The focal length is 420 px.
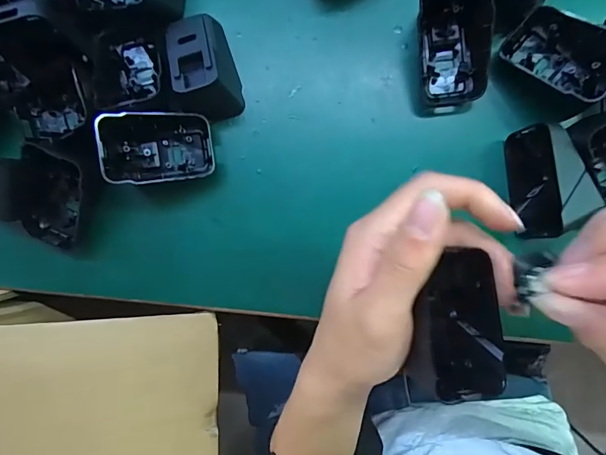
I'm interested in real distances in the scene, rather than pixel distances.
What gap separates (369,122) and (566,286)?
18.1 cm

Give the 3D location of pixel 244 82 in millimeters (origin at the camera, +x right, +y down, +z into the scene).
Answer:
(-40, -101, 298)

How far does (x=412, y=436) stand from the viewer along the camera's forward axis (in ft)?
1.171

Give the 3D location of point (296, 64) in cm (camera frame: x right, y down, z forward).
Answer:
(-0.4, -11.3, 29.5)

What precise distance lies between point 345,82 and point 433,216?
15.8 centimetres

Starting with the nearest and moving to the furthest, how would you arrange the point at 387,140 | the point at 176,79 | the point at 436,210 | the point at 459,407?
the point at 436,210
the point at 176,79
the point at 387,140
the point at 459,407

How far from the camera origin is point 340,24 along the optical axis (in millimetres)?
293

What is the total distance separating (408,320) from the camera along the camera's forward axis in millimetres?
184

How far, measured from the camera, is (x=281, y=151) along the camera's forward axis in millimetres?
299

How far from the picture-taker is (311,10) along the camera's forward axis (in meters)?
0.296

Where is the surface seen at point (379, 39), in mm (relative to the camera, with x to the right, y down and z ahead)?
(53, -128, 292)

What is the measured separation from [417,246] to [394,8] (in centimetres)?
20.0

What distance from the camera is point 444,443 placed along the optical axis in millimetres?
338

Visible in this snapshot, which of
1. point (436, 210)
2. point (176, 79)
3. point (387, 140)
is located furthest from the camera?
point (387, 140)

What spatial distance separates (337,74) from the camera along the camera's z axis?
29.3 centimetres

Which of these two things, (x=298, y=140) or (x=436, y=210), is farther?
(x=298, y=140)

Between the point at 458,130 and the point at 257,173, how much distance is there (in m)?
0.144

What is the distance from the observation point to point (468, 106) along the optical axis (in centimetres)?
29.0

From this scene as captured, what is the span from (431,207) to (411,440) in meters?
0.272

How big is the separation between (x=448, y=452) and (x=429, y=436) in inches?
1.04

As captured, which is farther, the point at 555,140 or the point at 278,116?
the point at 278,116

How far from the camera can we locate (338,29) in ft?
0.960
